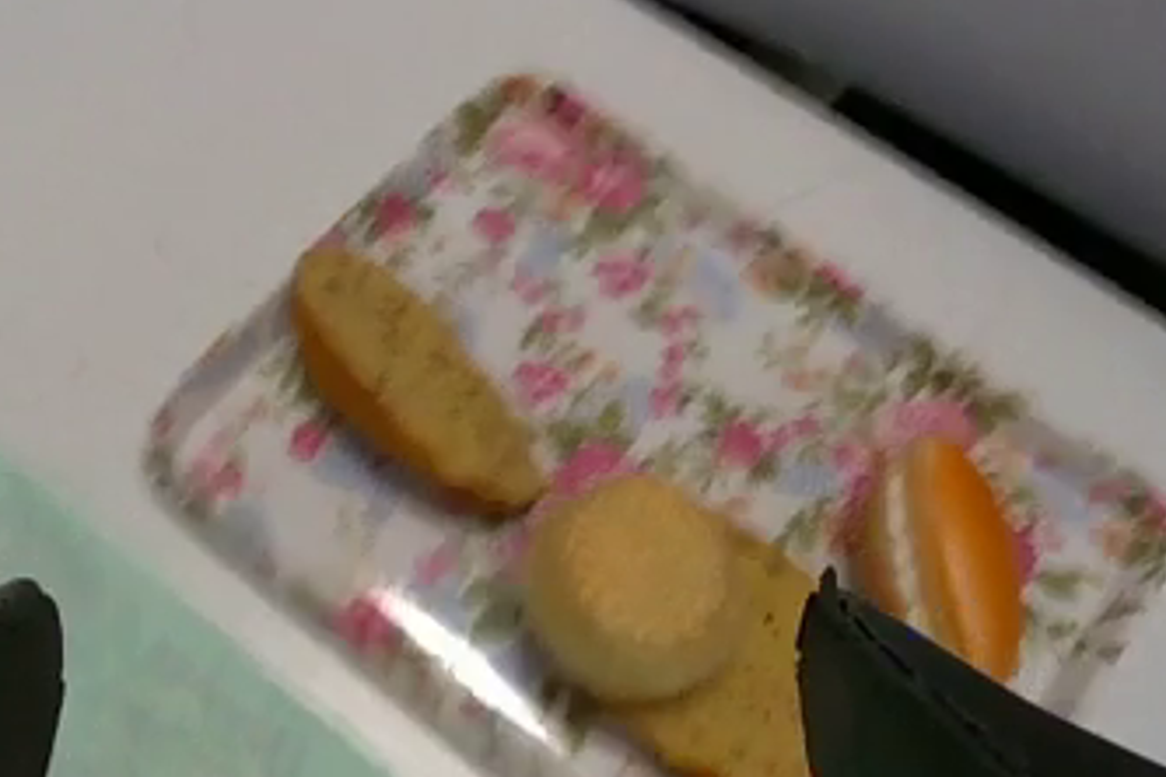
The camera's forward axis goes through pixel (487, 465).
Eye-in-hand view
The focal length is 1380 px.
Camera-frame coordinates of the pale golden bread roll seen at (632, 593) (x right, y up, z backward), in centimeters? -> [4.0, -3.6, -38.5]
